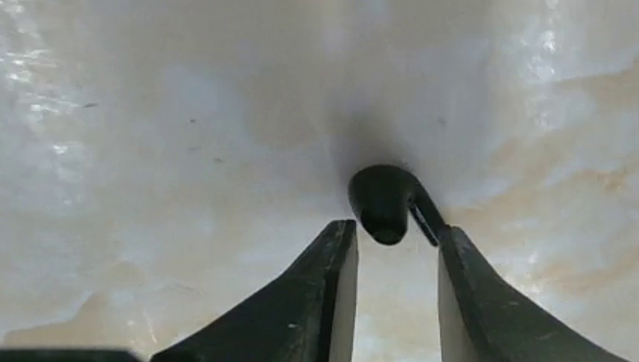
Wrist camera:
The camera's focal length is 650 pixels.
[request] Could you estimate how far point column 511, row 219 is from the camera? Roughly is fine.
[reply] Roughly 16 cm
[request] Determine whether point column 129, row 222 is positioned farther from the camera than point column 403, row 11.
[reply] Yep
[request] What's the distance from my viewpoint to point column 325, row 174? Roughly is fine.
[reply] Roughly 15 cm
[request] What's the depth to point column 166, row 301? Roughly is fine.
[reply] Roughly 17 cm
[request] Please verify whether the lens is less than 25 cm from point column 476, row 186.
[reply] Yep
